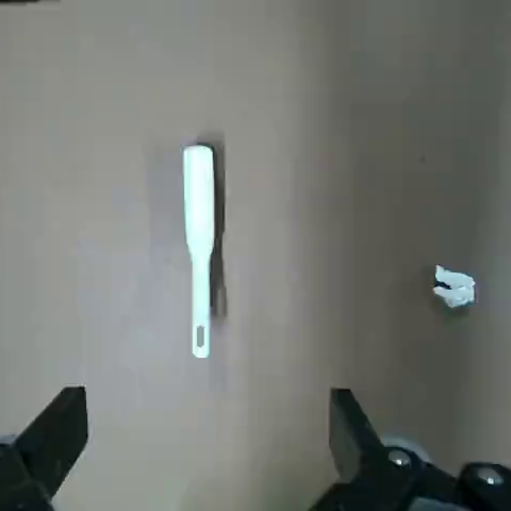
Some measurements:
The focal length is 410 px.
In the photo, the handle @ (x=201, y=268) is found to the left of the gripper.
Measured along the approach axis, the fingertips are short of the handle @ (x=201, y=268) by 42.8 cm.
